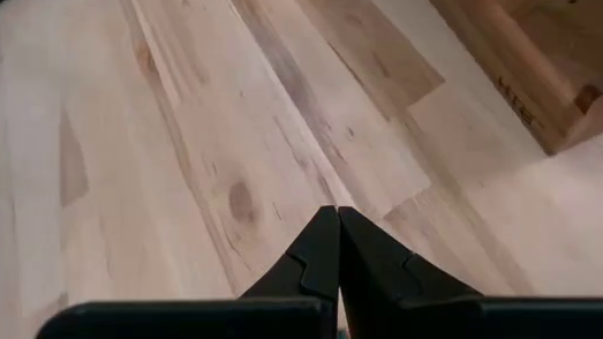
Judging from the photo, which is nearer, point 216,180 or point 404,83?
point 404,83

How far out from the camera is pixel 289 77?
27.2 cm

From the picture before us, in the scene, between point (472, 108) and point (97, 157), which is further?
point (97, 157)

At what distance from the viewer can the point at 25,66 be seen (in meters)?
0.407

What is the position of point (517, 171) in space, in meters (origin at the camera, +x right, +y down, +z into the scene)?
(0.116, 0.001, 0.197)

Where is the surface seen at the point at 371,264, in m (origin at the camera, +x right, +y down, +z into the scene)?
(0.013, 0.018, 0.070)

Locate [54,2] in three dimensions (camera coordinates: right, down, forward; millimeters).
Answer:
(-290, -196, 431)

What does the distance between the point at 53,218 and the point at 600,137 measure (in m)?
0.387

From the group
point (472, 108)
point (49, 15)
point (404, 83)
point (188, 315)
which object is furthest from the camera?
point (49, 15)

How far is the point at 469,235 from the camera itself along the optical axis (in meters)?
0.196

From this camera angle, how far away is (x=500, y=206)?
0.639 feet

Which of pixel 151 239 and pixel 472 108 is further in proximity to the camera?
pixel 151 239

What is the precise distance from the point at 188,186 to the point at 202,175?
0.013m

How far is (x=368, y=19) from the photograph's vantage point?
263 mm

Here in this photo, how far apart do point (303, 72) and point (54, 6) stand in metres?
0.351

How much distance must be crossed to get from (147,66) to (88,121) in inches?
2.91

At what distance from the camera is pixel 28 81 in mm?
395

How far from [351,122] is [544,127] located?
0.354 feet

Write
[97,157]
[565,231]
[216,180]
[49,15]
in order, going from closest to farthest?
[565,231] → [216,180] → [97,157] → [49,15]

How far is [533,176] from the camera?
194 millimetres

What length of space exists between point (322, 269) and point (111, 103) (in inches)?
12.95

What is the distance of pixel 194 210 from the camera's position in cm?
26.5

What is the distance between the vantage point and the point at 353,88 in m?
0.250
